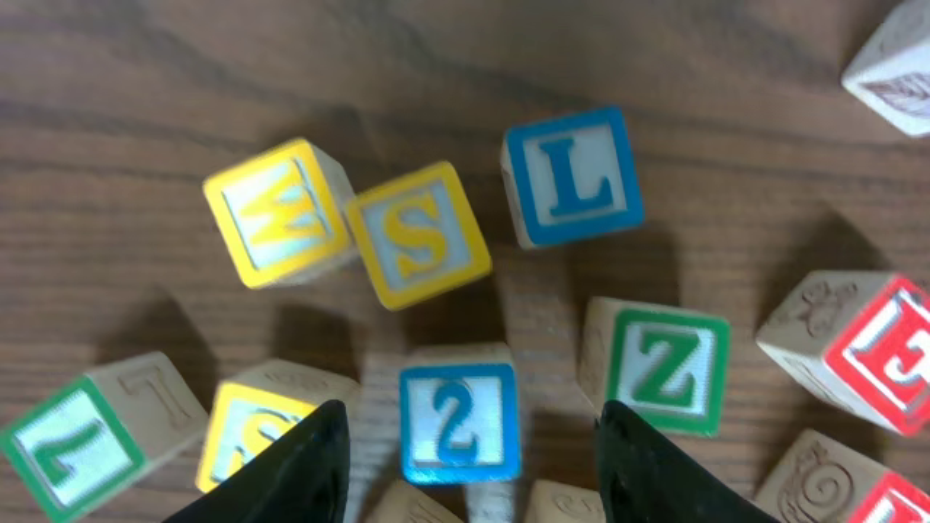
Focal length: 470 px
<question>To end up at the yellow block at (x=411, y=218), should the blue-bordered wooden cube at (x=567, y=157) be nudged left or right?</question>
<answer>left</answer>
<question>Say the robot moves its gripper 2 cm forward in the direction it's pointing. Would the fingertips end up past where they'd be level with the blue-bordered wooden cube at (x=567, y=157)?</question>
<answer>no</answer>
